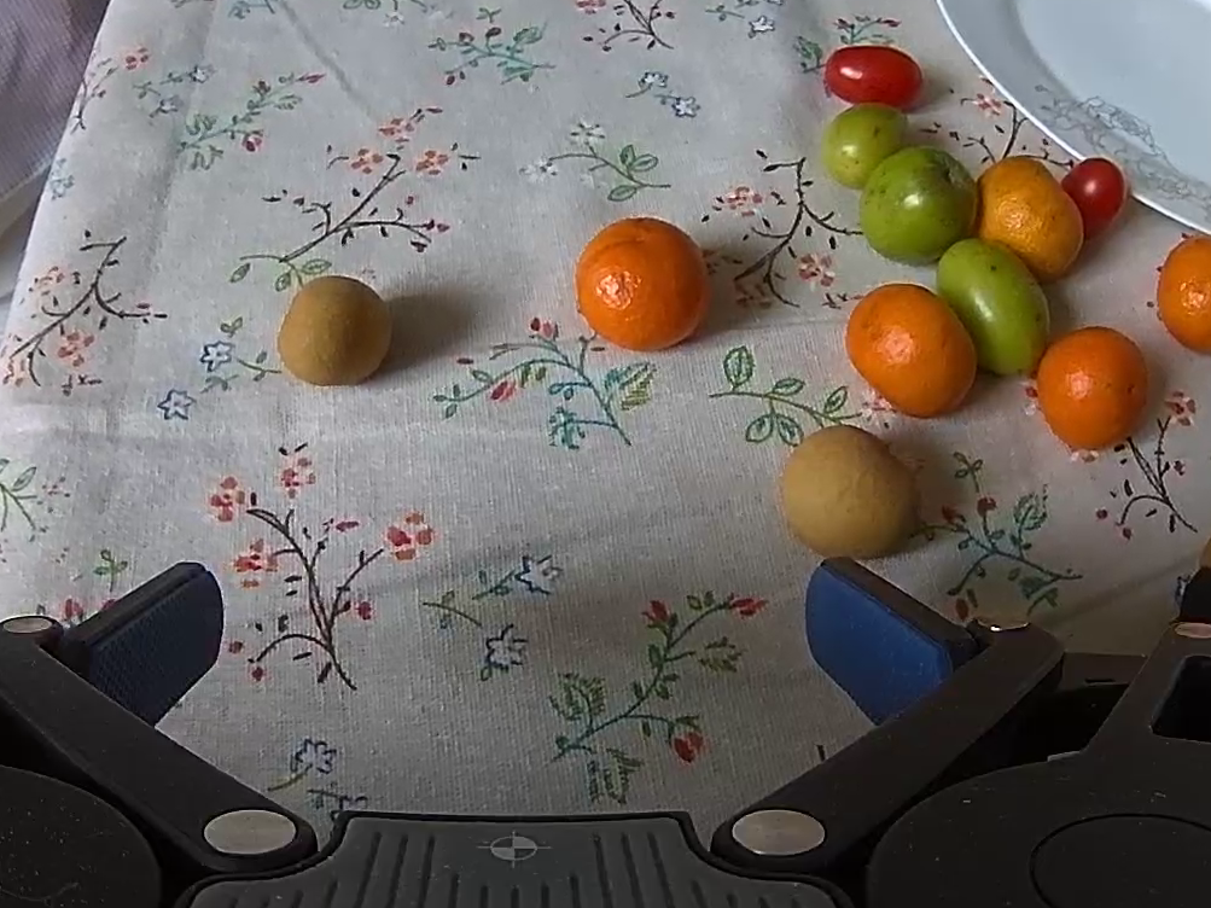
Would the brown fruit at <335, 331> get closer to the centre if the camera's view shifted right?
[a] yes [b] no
[b]
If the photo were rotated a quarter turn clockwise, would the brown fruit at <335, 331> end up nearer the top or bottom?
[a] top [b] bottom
[a]
